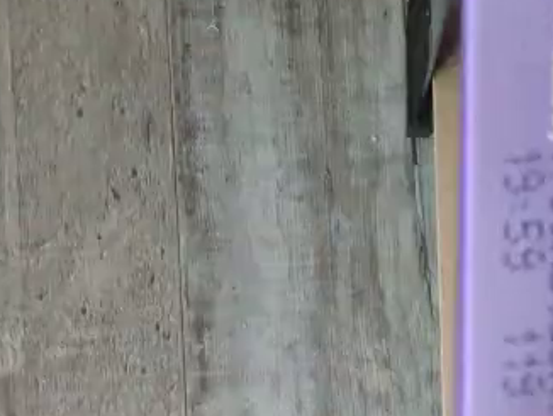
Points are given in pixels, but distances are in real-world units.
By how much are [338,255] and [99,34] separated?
11.7 cm

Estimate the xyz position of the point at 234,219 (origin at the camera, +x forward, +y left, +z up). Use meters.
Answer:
(0.375, 0.015, -0.004)

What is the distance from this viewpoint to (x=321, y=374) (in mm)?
368

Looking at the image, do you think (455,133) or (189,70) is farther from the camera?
(189,70)

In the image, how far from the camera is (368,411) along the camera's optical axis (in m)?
0.366

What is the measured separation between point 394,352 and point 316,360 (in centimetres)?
2.9

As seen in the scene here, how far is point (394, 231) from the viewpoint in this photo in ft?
1.215

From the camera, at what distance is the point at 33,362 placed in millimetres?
376

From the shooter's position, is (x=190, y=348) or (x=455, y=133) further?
(x=190, y=348)

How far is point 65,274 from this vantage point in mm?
378

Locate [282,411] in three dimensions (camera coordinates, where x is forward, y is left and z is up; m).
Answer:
(0.368, -0.002, -0.074)

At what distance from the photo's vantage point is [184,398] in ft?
1.218

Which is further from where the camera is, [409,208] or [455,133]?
[409,208]

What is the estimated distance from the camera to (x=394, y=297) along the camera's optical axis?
1.209ft

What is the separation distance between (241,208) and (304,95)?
47 mm

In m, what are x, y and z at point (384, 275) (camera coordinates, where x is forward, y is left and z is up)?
(0.369, -0.039, -0.024)

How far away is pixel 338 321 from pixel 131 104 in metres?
0.108

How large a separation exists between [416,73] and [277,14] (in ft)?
0.190

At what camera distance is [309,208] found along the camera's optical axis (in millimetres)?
373

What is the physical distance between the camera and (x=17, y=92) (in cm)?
38.5

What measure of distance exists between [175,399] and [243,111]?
107 millimetres
